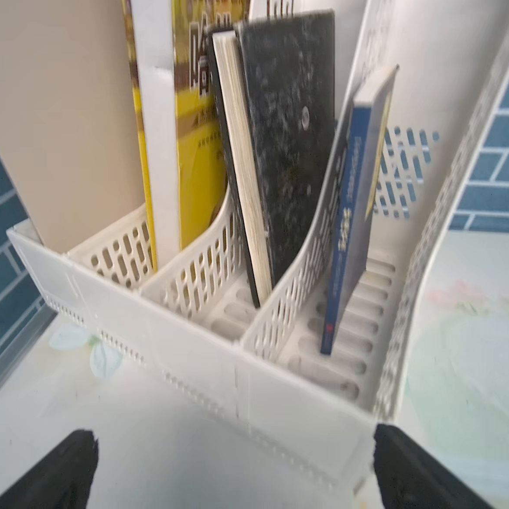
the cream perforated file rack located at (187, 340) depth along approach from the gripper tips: 8 centimetres.
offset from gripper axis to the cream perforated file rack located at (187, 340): Left by 3 centimetres, down by 4 centimetres.
